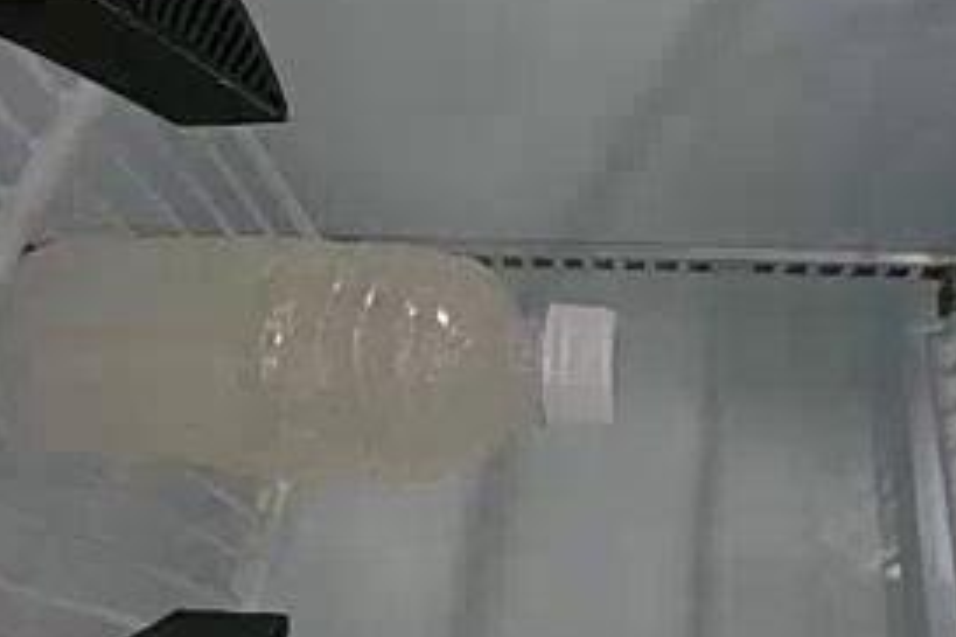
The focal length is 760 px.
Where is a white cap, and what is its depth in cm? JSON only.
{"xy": [576, 344], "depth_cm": 17.9}
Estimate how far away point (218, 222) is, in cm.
30.3
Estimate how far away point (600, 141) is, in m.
0.281
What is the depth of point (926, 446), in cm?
32.7
